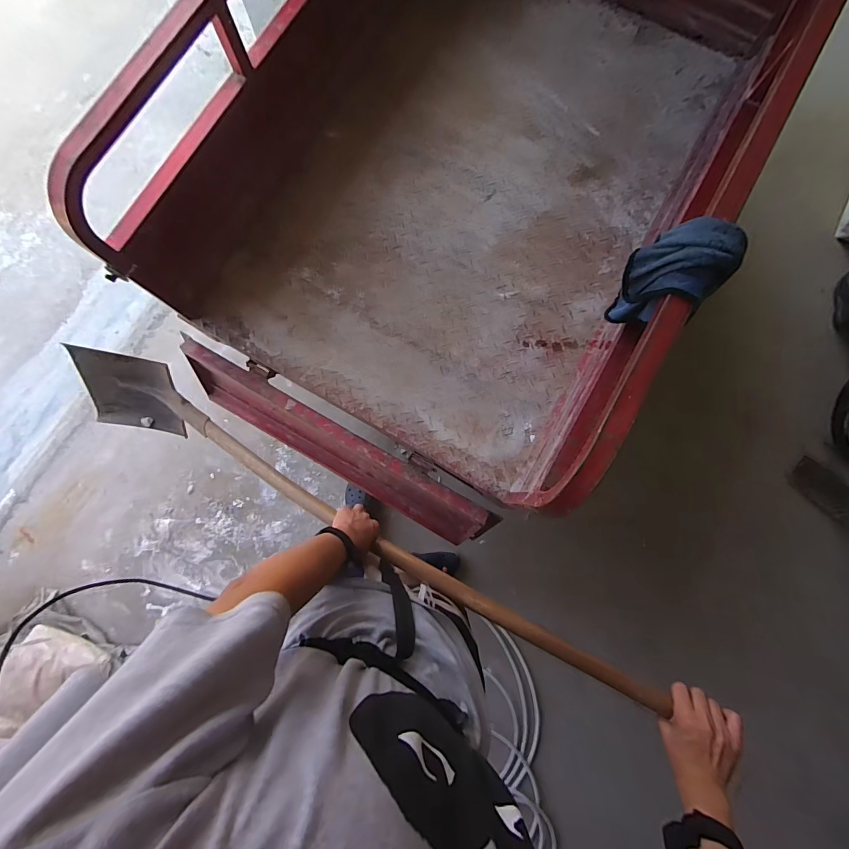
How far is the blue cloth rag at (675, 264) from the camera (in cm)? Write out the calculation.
Endpoints: (604, 316), (745, 234)
Real span ≈ 26.8 cm
Span in the image = √((745 - 604)² + (316 - 234)²) = 163 px
Focal length ≈ 400 px
Depth = focal length × real span / span in the image = 400 × 26.8 / 163 = 65.8 cm
